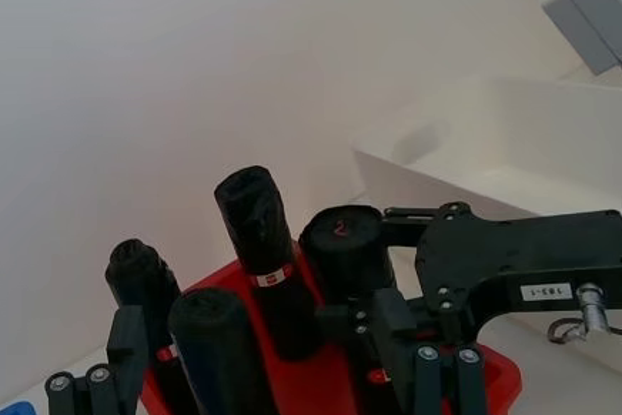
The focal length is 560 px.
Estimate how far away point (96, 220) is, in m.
0.517
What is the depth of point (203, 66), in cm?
54.1
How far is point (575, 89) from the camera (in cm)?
50.5
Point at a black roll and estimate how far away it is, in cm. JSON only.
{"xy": [210, 321], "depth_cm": 27.4}
